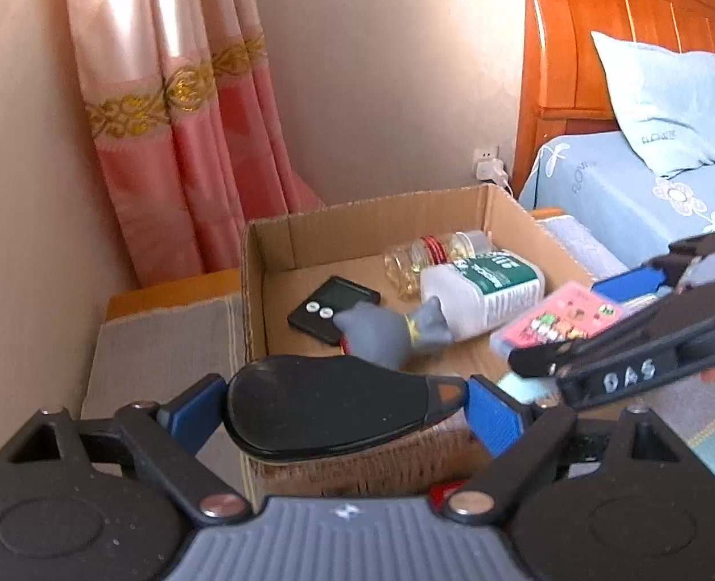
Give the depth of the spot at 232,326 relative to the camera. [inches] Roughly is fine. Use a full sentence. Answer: The spot at 232,326 is at a depth of 15in.
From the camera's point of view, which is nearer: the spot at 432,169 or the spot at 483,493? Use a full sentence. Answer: The nearer to the camera, of the spot at 432,169 and the spot at 483,493, is the spot at 483,493.
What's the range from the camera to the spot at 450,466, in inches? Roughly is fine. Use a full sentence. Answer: The distance between the camera and the spot at 450,466 comes out to 9in.
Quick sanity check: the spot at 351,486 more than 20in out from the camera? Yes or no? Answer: No.
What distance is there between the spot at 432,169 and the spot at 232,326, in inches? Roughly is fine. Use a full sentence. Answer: The direct distance between the spot at 432,169 and the spot at 232,326 works out to 38in.
